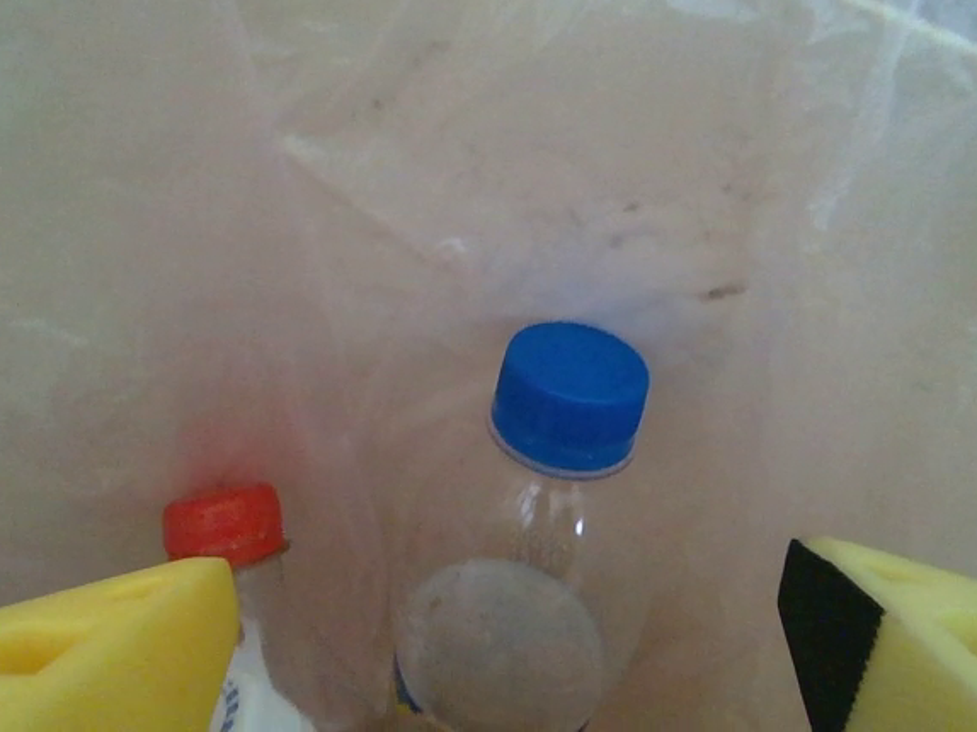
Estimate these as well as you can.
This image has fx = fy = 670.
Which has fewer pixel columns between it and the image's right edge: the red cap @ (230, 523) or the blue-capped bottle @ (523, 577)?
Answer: the blue-capped bottle
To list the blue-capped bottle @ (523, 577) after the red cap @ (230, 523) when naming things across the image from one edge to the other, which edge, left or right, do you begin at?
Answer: left
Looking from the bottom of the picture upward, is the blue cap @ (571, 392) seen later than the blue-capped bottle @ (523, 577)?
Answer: yes
